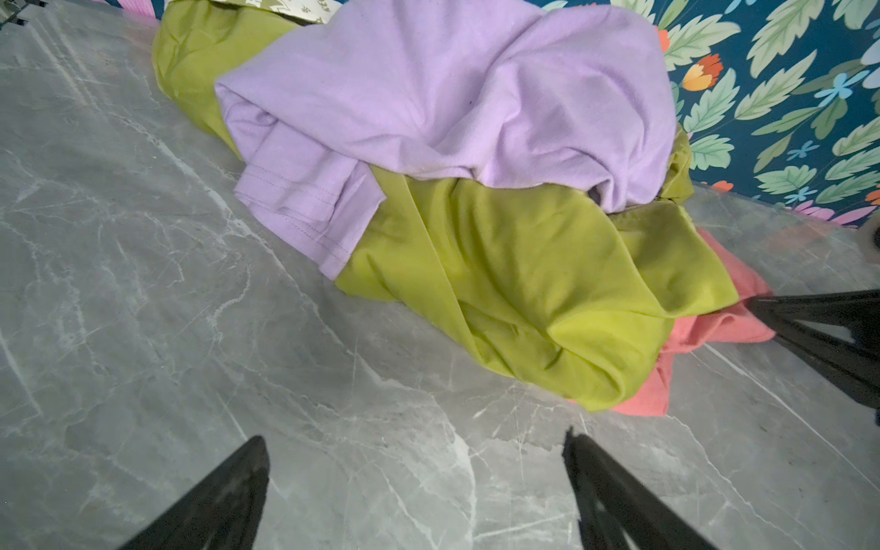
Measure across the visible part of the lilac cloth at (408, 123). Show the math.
Actual size ≈ 30.0 cm
Endpoints: (247, 162), (664, 63)
Size in pixels = sqrt((664 - 247)^2 + (162 - 63)^2) = 429 px
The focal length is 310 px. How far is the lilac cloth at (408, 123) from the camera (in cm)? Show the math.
Depth = focal length * actual size / size in pixels = 310 * 30.0 / 429 = 21.7 cm
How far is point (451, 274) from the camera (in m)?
0.215
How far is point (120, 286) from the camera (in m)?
0.195
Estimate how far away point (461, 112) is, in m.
0.230
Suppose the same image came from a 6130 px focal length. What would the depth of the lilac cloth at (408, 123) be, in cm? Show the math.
Depth = focal length * actual size / size in pixels = 6130 * 30.0 / 429 = 428.7 cm
